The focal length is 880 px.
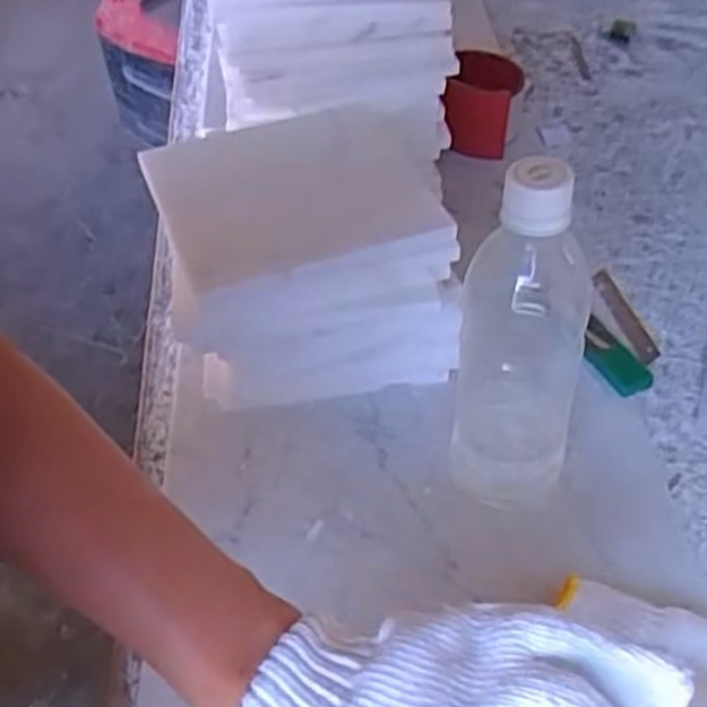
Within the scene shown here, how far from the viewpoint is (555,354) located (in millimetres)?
489

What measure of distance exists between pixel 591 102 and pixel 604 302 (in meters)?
0.30

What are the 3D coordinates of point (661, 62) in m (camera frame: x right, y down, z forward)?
(0.314, -0.296, 0.920)

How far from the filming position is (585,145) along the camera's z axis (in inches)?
32.33

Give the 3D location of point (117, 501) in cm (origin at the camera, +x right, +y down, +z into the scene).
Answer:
(-8.5, 5.3, 31.7)

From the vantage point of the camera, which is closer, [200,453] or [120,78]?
[200,453]

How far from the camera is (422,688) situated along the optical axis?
274mm

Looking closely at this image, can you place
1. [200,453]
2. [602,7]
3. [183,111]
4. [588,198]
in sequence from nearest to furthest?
[200,453] → [588,198] → [183,111] → [602,7]

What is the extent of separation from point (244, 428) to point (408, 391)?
11.1 cm

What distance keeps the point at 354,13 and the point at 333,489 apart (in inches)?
12.09

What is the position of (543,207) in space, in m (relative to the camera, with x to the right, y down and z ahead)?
(0.083, -0.063, 0.390)

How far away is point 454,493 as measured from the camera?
0.52 m

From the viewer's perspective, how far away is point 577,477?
0.54 m

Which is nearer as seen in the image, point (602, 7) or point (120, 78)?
point (602, 7)

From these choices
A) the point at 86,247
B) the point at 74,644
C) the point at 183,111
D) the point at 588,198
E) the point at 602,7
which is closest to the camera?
the point at 588,198

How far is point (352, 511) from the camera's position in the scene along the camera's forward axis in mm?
515

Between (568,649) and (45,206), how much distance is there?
213.8 cm

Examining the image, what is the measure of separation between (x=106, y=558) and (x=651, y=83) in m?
0.77

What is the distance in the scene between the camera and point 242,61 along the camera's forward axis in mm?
600

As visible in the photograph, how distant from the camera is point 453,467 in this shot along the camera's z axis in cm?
52.4

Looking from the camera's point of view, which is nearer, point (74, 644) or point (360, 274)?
point (360, 274)

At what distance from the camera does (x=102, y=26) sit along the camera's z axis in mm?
1977

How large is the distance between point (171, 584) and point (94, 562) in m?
0.03
